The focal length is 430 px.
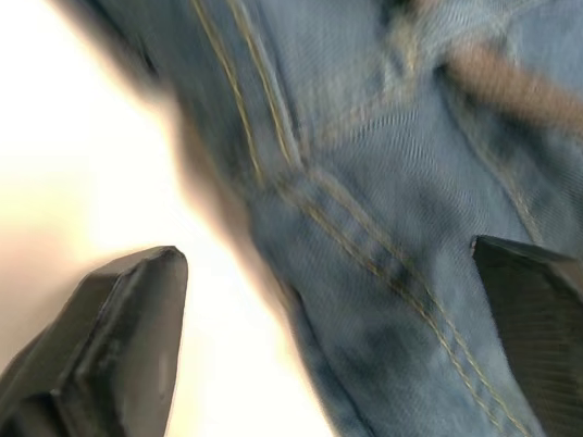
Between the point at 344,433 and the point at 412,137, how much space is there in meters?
0.077

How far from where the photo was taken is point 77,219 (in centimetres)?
9.6

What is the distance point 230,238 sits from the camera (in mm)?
113

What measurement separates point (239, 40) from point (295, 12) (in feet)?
0.045

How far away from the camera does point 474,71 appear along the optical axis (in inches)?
4.32

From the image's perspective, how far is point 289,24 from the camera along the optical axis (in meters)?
0.087

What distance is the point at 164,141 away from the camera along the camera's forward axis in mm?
110

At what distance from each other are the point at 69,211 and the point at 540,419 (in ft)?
0.343

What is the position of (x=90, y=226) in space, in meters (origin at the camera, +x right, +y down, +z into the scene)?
(-0.046, 0.002, 0.097)

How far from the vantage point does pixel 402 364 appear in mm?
108

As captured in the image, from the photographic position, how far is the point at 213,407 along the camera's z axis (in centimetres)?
10.1

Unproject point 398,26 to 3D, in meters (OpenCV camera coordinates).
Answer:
(0.025, -0.045, 0.098)

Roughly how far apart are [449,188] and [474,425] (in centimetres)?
6.5

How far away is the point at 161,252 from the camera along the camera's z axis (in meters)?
0.084

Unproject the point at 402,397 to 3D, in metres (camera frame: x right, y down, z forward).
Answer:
(0.029, 0.046, 0.109)

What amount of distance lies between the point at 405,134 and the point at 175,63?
0.184 feet

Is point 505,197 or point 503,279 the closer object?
point 503,279

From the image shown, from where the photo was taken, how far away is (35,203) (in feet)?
0.308

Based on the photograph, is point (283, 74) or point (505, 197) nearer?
point (283, 74)

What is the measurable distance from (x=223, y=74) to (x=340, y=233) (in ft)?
0.145
